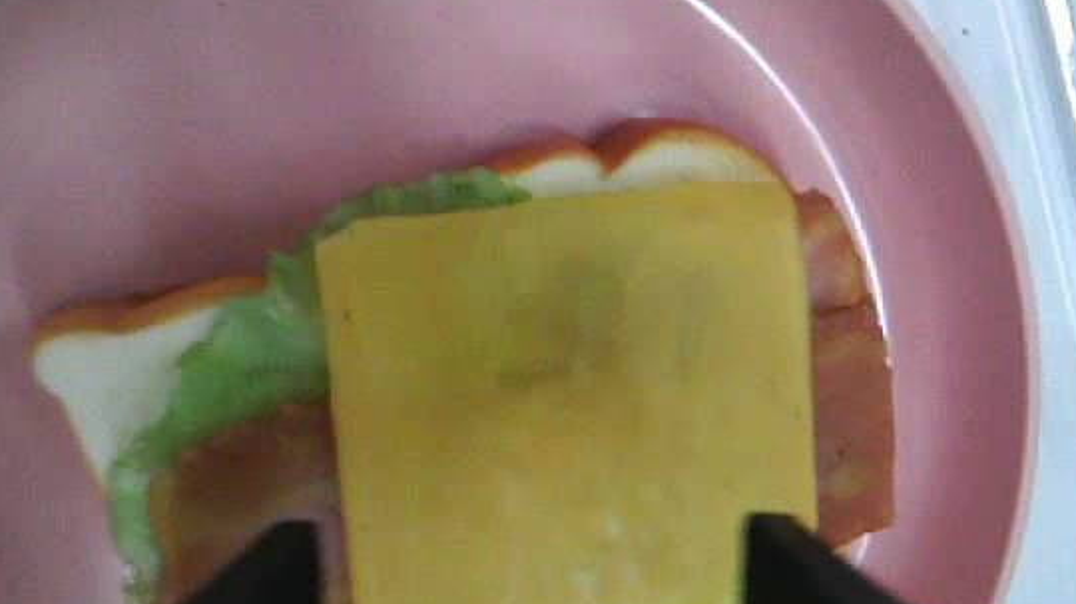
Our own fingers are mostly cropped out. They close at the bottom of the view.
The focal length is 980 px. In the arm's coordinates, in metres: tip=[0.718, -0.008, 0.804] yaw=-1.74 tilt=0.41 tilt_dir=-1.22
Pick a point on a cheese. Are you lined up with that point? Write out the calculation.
Cheese: at (574, 373)
Going straight down, the gripper lands at: (452, 504)
Offset right in the image ≈ 0.020 m
Offset up in the image ≈ 0.019 m
Image right, in the arm's axes = (cos(yaw), sin(yaw)) = (cos(-1.74), sin(-1.74)) = (-0.168, -0.986)
Image up, in the arm's axes = (-sin(yaw), cos(yaw)) = (0.986, -0.168)
Move = offset right * image right + offset up * image up = 0.020 * (-0.168, -0.986) + 0.019 * (0.986, -0.168) = (0.015, -0.023) m
New position = tip + move = (0.718, -0.008) + (0.015, -0.023) = (0.733, -0.031) m
Distance to move = sqrt(0.015^2 + (-0.023)^2) = 0.027 m
Lined up (within 0.02 m)? 0.027 >= 0.02, so no
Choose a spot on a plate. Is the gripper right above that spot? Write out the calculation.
Plate: at (194, 68)
Going straight down, the gripper lands at: (452, 504)
Offset right in the image ≈ -0.032 m
Offset up in the image ≈ 0.064 m
Image right, in the arm's axes = (cos(yaw), sin(yaw)) = (cos(-1.74), sin(-1.74)) = (-0.168, -0.986)
Image up, in the arm's axes = (-sin(yaw), cos(yaw)) = (0.986, -0.168)
Move = offset right * image right + offset up * image up = -0.032 * (-0.168, -0.986) + 0.064 * (0.986, -0.168) = (0.068, 0.021) m
New position = tip + move = (0.718, -0.008) + (0.068, 0.021) = (0.786, 0.013) m
Distance to move = sqrt(0.068^2 + 0.021^2) = 0.071 m
Lined up (within 0.02 m)? 0.071 >= 0.02, so no
